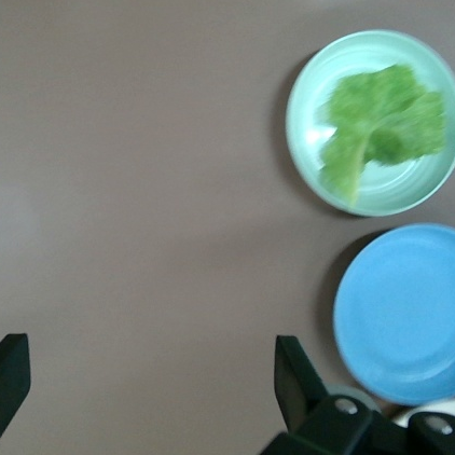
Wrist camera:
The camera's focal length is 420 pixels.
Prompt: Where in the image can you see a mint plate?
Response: (x=305, y=142)

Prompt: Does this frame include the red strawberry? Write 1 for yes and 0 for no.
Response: 0

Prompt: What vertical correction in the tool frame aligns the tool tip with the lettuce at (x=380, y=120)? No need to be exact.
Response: 12 cm up.

